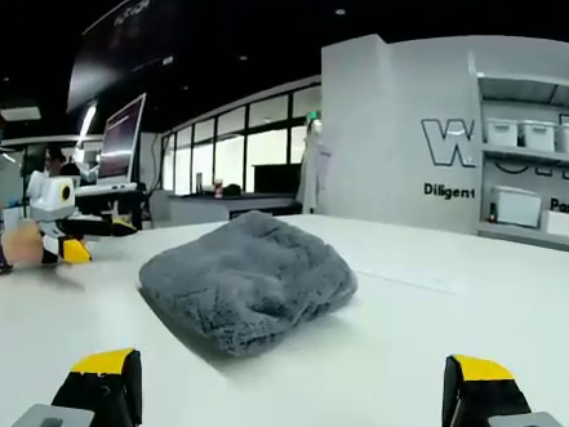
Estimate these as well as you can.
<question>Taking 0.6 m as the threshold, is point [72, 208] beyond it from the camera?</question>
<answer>No.</answer>
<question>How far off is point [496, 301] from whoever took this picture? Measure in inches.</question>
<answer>10.3 in.</answer>
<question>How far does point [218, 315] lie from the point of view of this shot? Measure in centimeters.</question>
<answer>18.3 cm.</answer>
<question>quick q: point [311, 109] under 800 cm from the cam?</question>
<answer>Yes.</answer>
